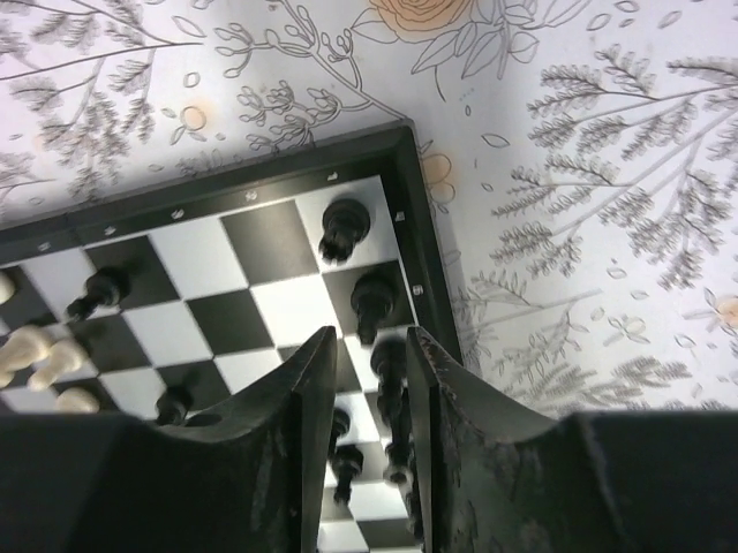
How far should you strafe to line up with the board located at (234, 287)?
5.6 centimetres left
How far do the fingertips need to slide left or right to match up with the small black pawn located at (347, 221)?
0.7 centimetres left
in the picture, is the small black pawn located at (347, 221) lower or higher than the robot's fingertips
higher
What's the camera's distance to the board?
18.7 centimetres
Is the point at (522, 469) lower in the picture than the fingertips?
yes
